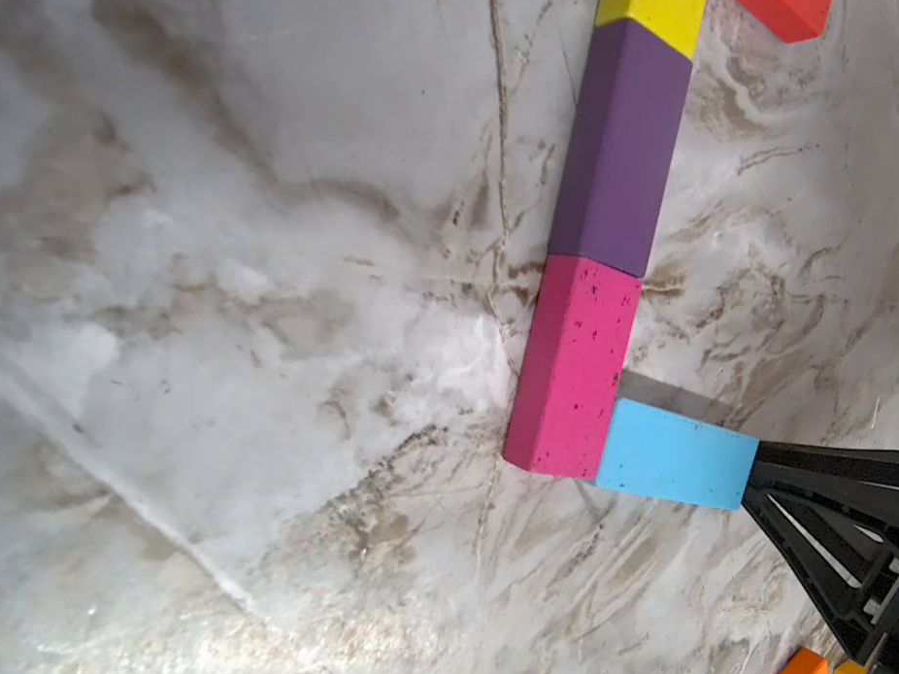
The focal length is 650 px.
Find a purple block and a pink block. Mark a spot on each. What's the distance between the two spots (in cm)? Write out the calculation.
Purple block: pixel (634, 88), depth ≈ 18.3 cm
Pink block: pixel (576, 340), depth ≈ 19.1 cm
Gap across the image ≈ 6.7 cm
Depth gap = 19.1 - 18.3 = 0.8 cm
Straight-line distance = √(gap across the image² + depth gap²) = √(6.7² + 0.8²) = 6.7 cm
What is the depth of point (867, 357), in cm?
32.8
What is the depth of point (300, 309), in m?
0.156
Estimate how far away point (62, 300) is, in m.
0.128
